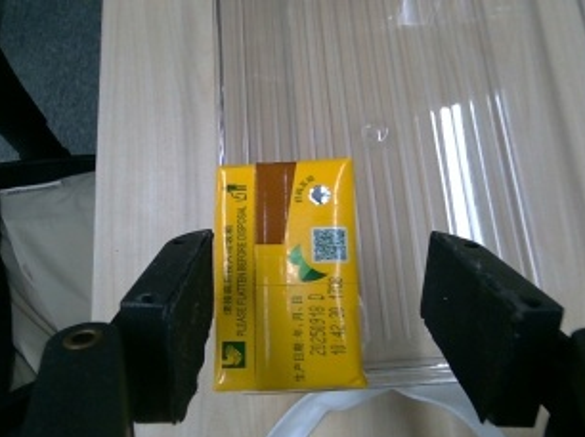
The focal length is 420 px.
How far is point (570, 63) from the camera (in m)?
0.250
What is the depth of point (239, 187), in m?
0.118
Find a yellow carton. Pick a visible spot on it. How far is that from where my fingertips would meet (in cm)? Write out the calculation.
Where the fingertips would meet: at (311, 253), depth ≈ 11.2 cm
Yellow carton: at (285, 254), depth ≈ 11.3 cm
Forward = object depth - fingertip depth = 11.3 - 11.2 = 0.1 cm
Right of the fingertips ≈ -0.7 cm
Down from the fingertips ≈ 0.0 cm
Distance = √(forward² + right² + down²) = √(0.1² + (-0.7)² + 0.0²) = 0.7 cm
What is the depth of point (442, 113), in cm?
24.6
